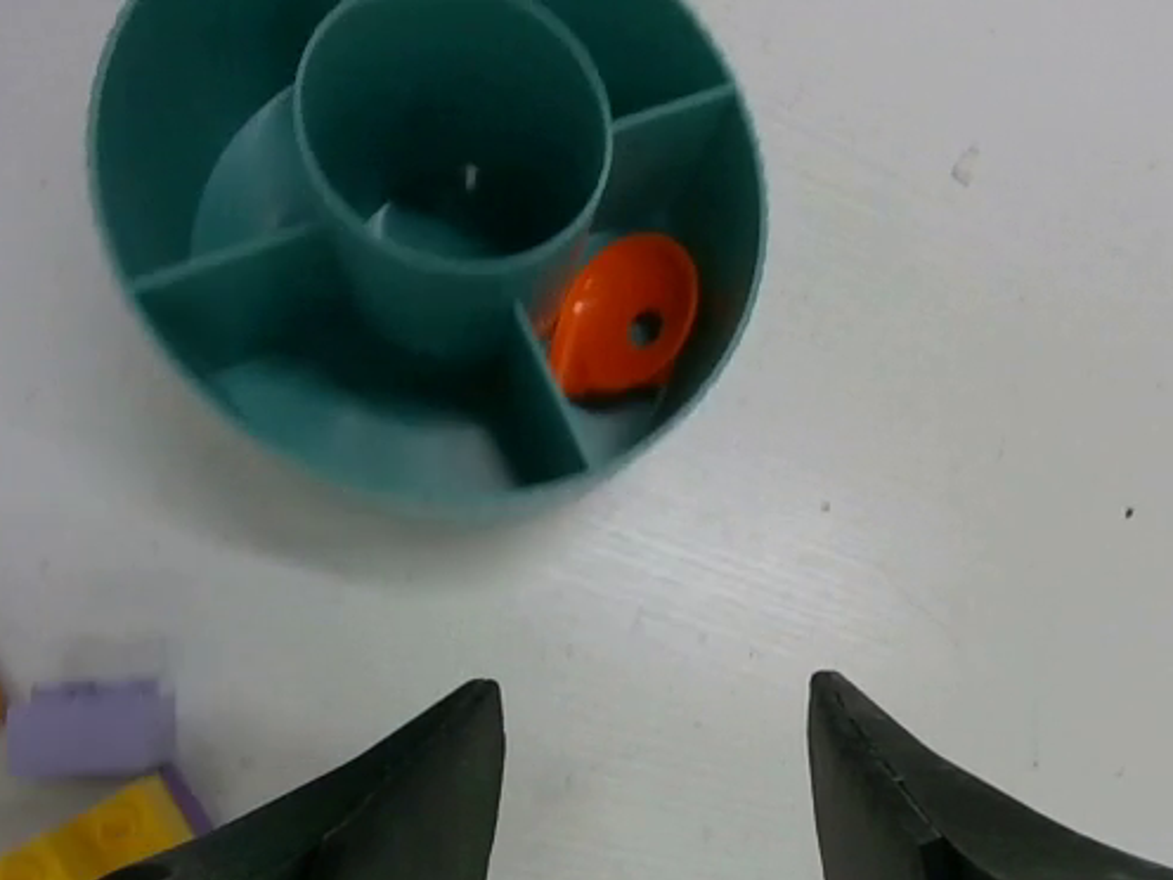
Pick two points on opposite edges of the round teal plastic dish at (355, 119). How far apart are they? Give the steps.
True size: about 14.2 cm
Opposite edges: (109, 257), (762, 257)
Size in the image = 762 - 109 = 653 px
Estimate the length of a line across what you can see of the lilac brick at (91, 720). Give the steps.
True size: about 2.4 cm
Opposite edges: (90, 681), (93, 773)
Size in the image = sqrt((93 - 90)^2 + (773 - 681)^2) = 92 px
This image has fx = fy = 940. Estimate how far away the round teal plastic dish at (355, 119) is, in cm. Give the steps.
Depth = focal length * true size / size in the image = 940 * 14.2 / 653 = 20.4 cm
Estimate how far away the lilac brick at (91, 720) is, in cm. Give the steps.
Depth = focal length * true size / size in the image = 940 * 2.4 / 92 = 24.5 cm
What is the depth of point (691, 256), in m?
0.261
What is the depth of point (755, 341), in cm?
32.8
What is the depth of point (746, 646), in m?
0.320
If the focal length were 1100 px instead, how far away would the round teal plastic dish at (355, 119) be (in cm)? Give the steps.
Depth = focal length * true size / size in the image = 1100 * 14.2 / 653 = 23.9 cm
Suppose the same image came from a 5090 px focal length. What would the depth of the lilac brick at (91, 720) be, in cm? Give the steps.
Depth = focal length * true size / size in the image = 5090 * 2.4 / 92 = 132.8 cm
